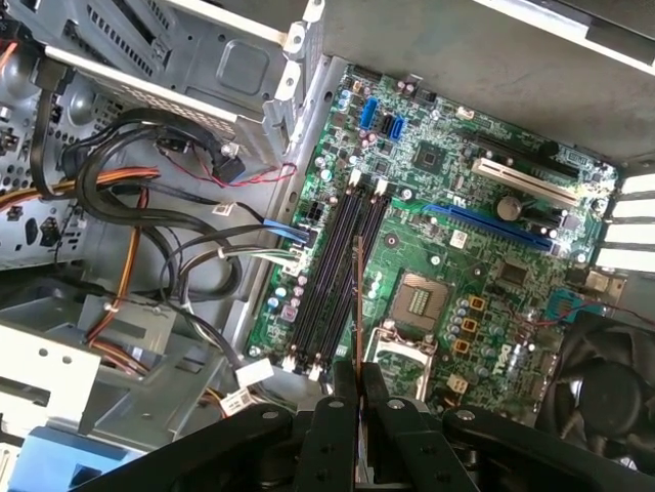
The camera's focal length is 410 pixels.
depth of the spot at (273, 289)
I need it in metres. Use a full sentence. The range from the camera to the spot at (273, 289) is 0.313 m.
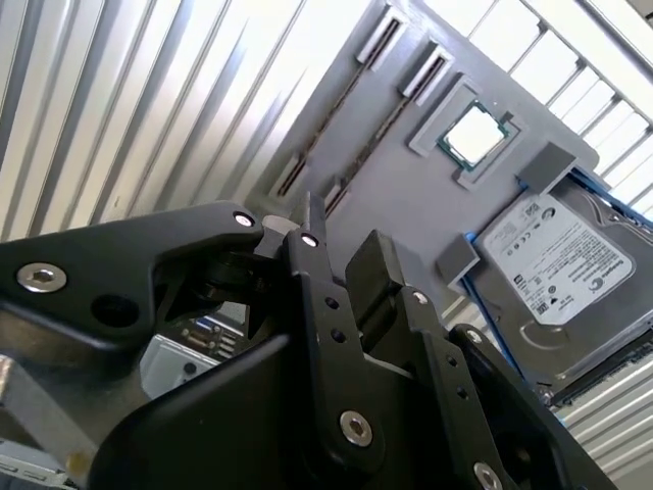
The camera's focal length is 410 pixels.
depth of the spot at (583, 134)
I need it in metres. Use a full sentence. The range from the camera to the spot at (583, 134) is 0.299 m.
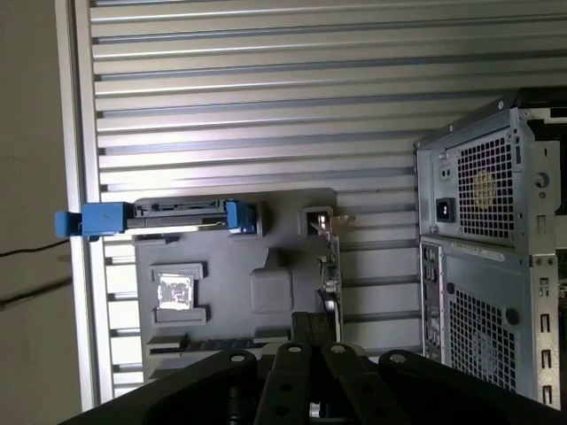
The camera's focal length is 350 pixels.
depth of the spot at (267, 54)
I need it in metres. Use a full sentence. The range from the camera to the spot at (267, 54) is 0.374 m.
